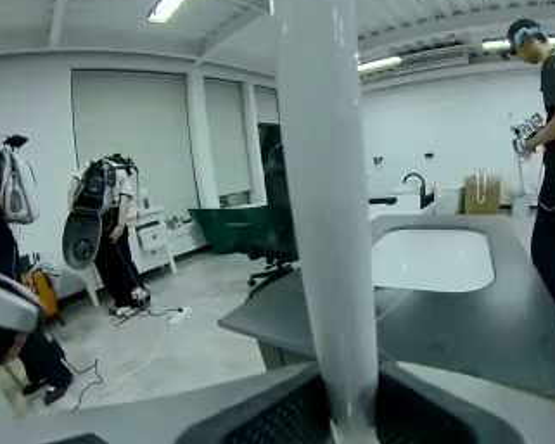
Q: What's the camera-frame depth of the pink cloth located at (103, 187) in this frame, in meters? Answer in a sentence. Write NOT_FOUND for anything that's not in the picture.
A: NOT_FOUND
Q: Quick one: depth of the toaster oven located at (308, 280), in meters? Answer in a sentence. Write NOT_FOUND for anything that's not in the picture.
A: NOT_FOUND
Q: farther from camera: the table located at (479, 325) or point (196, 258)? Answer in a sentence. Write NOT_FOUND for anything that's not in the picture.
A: Point (196, 258) is farther.
